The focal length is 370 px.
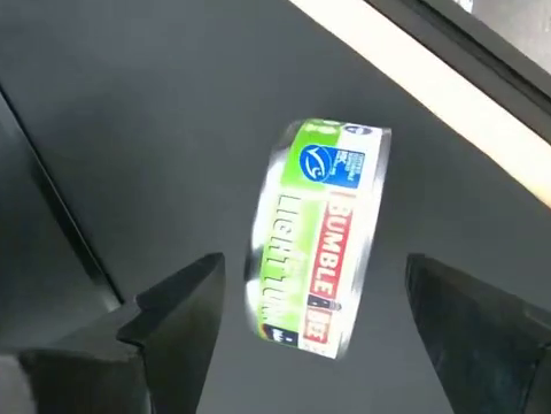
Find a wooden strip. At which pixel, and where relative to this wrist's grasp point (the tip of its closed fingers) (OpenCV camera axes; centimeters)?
(507, 127), offset (8.9, -5.5, 5.0)

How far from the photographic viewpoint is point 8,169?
8.91 inches

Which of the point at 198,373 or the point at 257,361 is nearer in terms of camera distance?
the point at 198,373

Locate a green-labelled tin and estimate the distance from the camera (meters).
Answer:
[318, 235], 0.104 meters

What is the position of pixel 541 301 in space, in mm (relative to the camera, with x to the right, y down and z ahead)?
(123, 44, 167)

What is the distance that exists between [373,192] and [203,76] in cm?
12.0

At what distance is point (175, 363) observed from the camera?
71mm

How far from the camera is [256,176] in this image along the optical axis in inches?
7.51

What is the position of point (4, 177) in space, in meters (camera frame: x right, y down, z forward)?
(-0.167, -0.018, 0.229)

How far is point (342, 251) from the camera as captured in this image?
0.103 m

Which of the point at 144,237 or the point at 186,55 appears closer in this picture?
the point at 186,55

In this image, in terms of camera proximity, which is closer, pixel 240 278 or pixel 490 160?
pixel 490 160

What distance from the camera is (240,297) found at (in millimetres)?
210

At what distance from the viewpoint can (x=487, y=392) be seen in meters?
0.070

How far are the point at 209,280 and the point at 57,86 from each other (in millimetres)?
177

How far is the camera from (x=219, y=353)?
0.221m

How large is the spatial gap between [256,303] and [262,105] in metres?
0.104

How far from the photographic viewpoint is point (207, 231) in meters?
0.205

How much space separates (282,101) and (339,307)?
0.358ft
